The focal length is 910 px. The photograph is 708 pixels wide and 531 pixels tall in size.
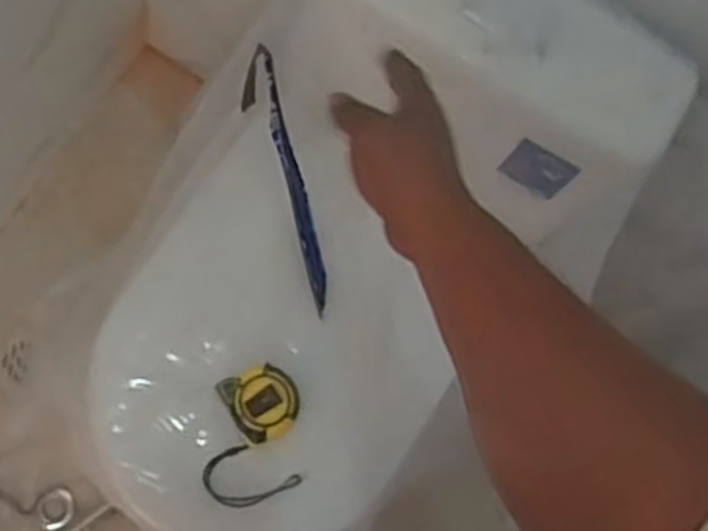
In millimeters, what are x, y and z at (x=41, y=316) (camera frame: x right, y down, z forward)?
(-465, 77, 1308)

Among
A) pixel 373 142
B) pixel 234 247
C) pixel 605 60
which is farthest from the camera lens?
pixel 234 247

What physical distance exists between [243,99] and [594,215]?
367mm

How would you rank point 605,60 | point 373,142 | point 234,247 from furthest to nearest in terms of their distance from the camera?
point 234,247, point 605,60, point 373,142

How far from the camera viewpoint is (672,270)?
1187 millimetres

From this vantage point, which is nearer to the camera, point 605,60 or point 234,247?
point 605,60

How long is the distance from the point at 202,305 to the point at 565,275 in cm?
37.9

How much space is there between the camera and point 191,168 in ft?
3.10

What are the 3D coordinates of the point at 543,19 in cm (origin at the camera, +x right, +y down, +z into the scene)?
(16.6, -22.0, 83.2)

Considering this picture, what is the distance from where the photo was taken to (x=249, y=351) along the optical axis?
93.0cm

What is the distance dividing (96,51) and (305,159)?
1.732ft

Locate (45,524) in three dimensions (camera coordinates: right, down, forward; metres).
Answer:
(-0.429, 0.359, 1.228)

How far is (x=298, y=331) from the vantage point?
0.96 metres

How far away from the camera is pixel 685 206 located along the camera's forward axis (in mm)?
1095

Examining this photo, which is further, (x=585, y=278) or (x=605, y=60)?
(x=585, y=278)

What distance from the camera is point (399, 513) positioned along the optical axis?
4.375 ft

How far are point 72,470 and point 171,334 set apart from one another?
18.05 inches

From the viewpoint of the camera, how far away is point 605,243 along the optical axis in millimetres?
926

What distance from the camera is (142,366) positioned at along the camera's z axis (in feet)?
2.97

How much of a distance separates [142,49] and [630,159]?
0.95m

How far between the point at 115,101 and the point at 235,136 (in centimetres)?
54.8

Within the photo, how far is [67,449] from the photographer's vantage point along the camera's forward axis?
125.2cm
